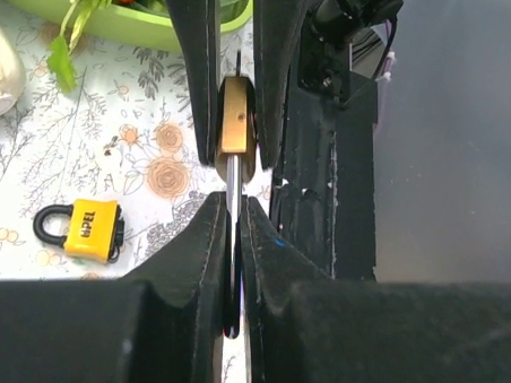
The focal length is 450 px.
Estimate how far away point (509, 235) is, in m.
0.583
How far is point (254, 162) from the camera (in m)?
0.136
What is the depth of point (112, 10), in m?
0.367
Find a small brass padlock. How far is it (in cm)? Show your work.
Position in the image: (96, 227)
Endpoints: (33, 226), (123, 233)
Size in the image = sqrt((123 - 33)**2 + (233 - 226)**2) = 90 px
Physical size ~ 7.0 cm
Distance = focal length * physical size / size in the image = 450 * 7.0 / 90 = 35.0 cm
